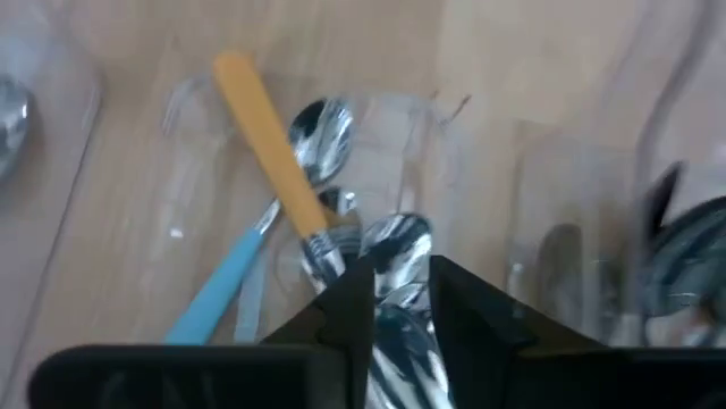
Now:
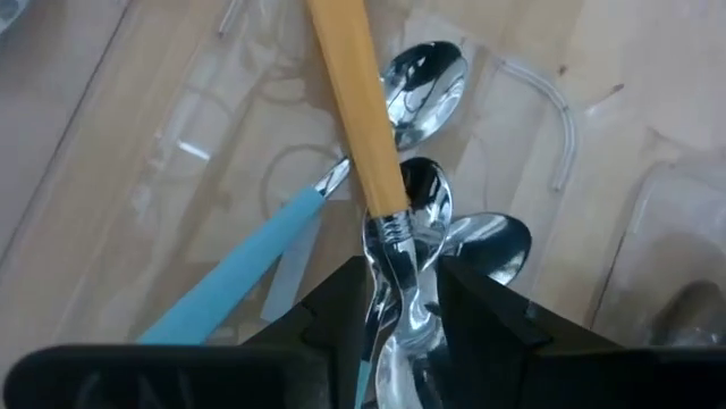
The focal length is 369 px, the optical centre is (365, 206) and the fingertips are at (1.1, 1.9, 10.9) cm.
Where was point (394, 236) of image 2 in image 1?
[321, 249]
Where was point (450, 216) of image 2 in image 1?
[364, 224]
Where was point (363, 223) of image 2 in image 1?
[299, 245]
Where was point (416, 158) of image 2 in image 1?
[329, 188]
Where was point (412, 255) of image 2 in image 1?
[339, 259]
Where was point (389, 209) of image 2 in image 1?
[312, 229]
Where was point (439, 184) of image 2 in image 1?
[349, 203]
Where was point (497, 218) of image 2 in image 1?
[398, 217]
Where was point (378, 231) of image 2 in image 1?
[308, 247]
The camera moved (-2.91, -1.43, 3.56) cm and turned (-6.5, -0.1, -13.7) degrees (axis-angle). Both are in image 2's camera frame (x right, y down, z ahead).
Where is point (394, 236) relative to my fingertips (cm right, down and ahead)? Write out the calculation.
Match in image 1: (321, 249)
Lens distortion: small
With the camera's turn undone = (321, 249) rotated by (6.5, 0.1, 13.7) degrees = (318, 196)
Parallax in x = 318 - 394 = -76 px
Pixels from centre = 318 - 365 = -47 px
Depth = (focal length * move right - pixels from centre * move ahead) / parallax = (369 * (-2.91) - (-47) * 3.56) / (-76) = (-1073.79 - (-167.32)) / (-76) = -906.47 / (-76) = 11.9 cm
Right of the camera = (x - centre x) * depth / focal length = (394 - 365) * 11.9 / 369 = 0.9 cm
Down from the camera = (y - centre y) * depth / focal length = (236 - 206) * 11.9 / 369 = 1.0 cm
From the fingertips = (right, down, depth) - fingertips = (0.9, 1.0, 11.9) - (1.1, 1.9, 10.9) = (-0.2, -0.9, 1.0) cm
Would closing now pinch that exact spot? maybe
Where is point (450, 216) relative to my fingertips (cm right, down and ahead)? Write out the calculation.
Match in image 1: (364, 224)
Lens distortion: small
With the camera's turn undone = (364, 224) rotated by (6.5, 0.1, 13.7) degrees = (365, 182)
Parallax in x = 365 - 450 = -85 px
Pixels from centre = 365 - 365 = 0 px
Depth = (focal length * move right - pixels from centre * move ahead) / parallax = (369 * (-2.91) - 0 * 3.56) / (-85) = (-1073.79 - 0) / (-85) = -1073.79 / (-85) = 12.6 cm
Right of the camera = (x - centre x) * depth / focal length = (450 - 365) * 12.6 / 369 = 2.9 cm
Down from the camera = (y - centre y) * depth / focal length = (216 - 206) * 12.6 / 369 = 0.3 cm
From the fingertips = (right, down, depth) - fingertips = (2.9, 0.3, 12.6) - (1.1, 1.9, 10.9) = (1.8, -1.6, 1.7) cm
Would closing now pinch that exact spot? no
